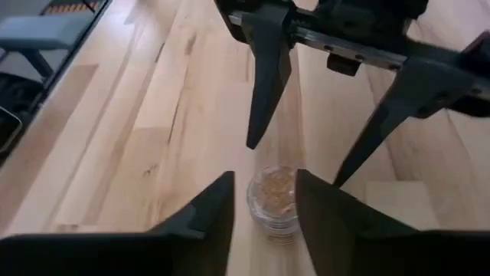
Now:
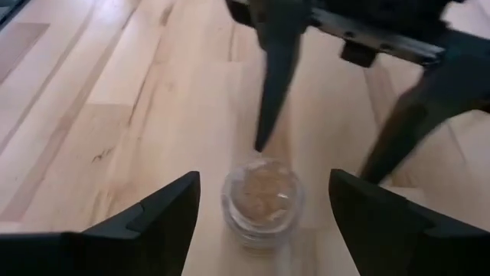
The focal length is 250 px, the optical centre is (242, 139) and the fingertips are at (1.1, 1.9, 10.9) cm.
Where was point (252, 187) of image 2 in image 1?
[269, 188]
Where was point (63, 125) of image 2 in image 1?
[117, 148]
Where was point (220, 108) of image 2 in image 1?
[241, 124]
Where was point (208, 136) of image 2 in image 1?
[234, 147]
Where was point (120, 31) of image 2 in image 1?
[154, 64]
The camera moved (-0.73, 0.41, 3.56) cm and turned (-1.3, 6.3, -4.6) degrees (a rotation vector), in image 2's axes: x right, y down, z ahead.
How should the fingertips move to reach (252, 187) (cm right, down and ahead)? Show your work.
In image 1: (269, 188)
Lens distortion: small
With the camera's turn undone = (269, 188) rotated by (1.3, -6.3, 4.6) degrees = (238, 183)
Parallax in x = 238 − 252 = -14 px
Pixels from centre = 238 − 242 = -4 px
Depth = (focal length × move right − pixels from centre × move ahead) / parallax = (250 × (-0.73) − (-4) × 3.56) / (-14) = (-182.5 − (-14.24)) / (-14) = -168.26 / (-14) = 12.0 cm
Right of the camera = (x − centre x) × depth / focal length = (252 − 242) × 12.0 / 250 = 0.5 cm
Down from the camera = (y − centre y) × depth / focal length = (187 − 139) × 12.0 / 250 = 2.3 cm
From the fingertips = (right, down, depth) − fingertips = (0.5, 2.3, 12.0) − (1.1, 1.9, 10.9) = (-0.6, 0.4, 1.1) cm
Between the fingers? maybe
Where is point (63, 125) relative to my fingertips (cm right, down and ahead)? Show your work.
In image 1: (117, 148)
Lens distortion: small, but the parallax is too slight for a reliable depth
Depth ≈ 20.5 cm
Right of the camera ≈ -14.9 cm
Down from the camera ≈ -1.1 cm
From the fingertips = (right, down, depth) − fingertips = (-14.9, -1.1, 20.5) − (1.1, 1.9, 10.9) = (-16.0, -3.0, 9.6) cm
Between the fingers? no
